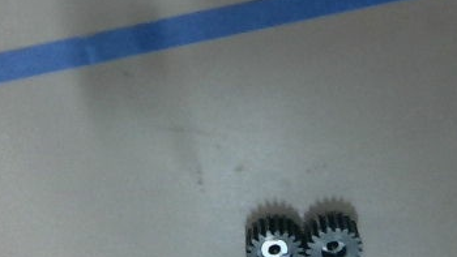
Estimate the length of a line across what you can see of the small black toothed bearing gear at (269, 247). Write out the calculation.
Real size ≈ 2.1 cm
Edges: (246, 247), (302, 247)
Size in pixels = 302 − 246 = 56 px
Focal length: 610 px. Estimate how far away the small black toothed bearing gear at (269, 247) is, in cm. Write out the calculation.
Depth = focal length × real size / size in pixels = 610 × 2.1 / 56 = 22.9 cm
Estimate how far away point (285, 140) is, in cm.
21.6
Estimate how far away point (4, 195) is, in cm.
21.4
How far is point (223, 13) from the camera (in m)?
0.197
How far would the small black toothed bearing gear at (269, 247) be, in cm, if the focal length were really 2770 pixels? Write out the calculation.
Depth = focal length × real size / size in pixels = 2770 × 2.1 / 56 = 103.9 cm
